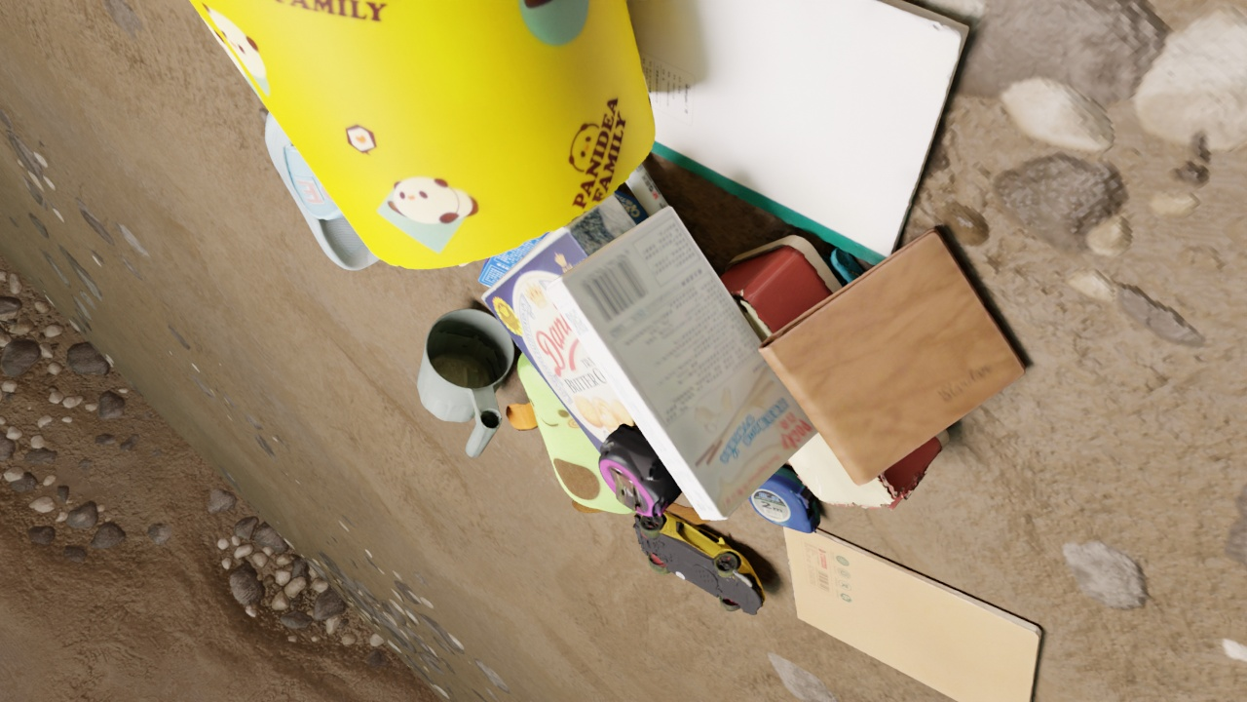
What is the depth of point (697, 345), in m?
0.481
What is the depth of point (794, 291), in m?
0.519
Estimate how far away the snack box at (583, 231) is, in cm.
66.3
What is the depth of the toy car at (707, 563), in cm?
85.1
